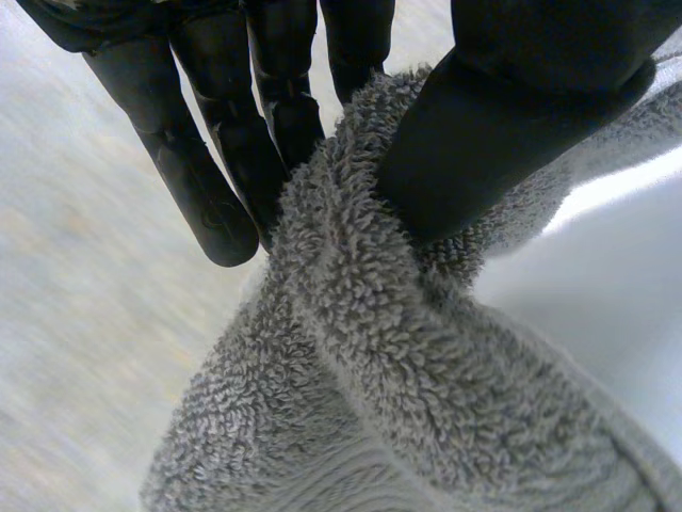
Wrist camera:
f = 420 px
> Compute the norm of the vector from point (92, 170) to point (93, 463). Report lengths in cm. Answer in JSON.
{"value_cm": 35.5}
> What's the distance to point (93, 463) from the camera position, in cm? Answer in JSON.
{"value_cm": 49.1}
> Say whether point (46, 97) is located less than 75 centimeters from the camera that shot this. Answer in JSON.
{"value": true}
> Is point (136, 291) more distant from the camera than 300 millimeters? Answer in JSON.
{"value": true}
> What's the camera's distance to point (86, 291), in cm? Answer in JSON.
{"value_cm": 50.6}
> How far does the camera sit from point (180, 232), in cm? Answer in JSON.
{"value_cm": 54.7}
